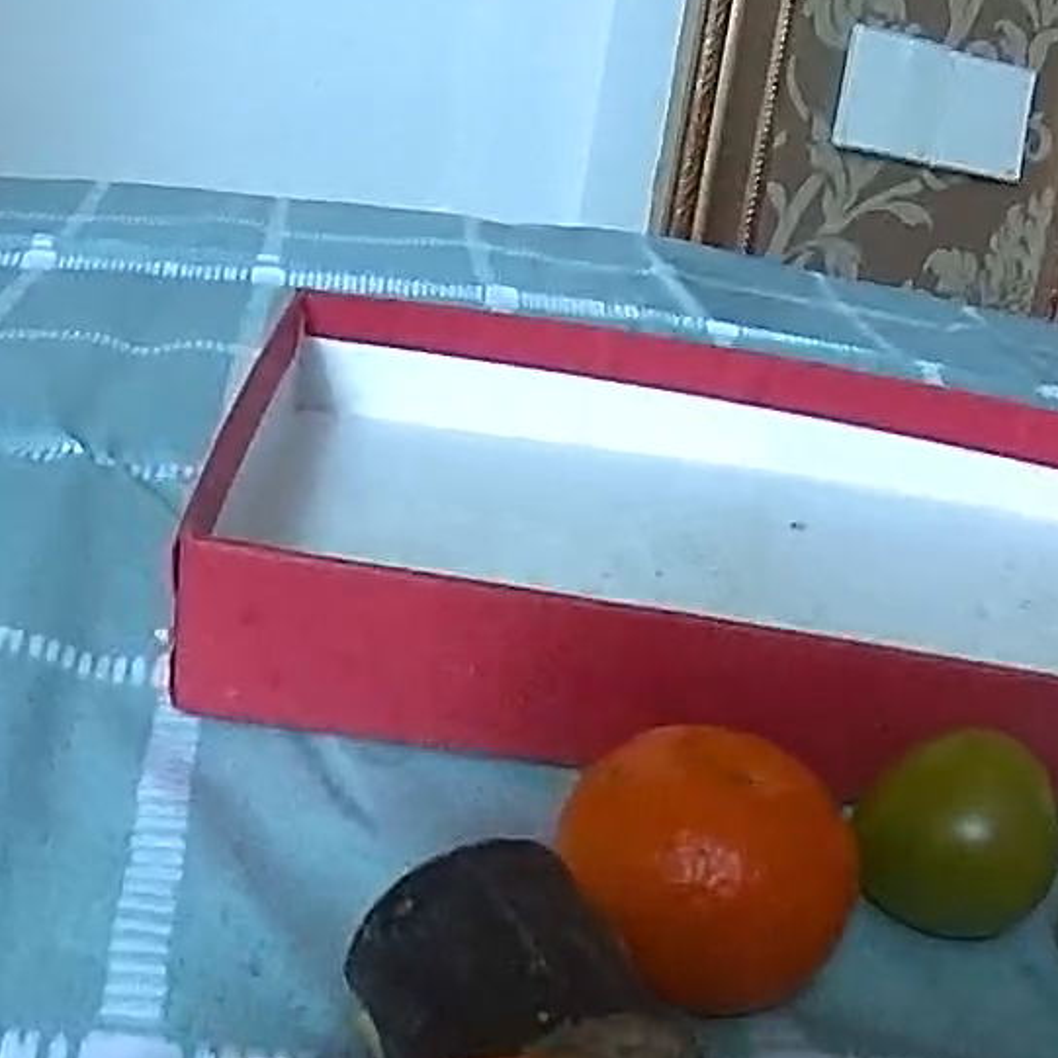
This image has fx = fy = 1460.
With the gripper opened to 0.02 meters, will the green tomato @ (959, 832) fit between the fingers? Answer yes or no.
no
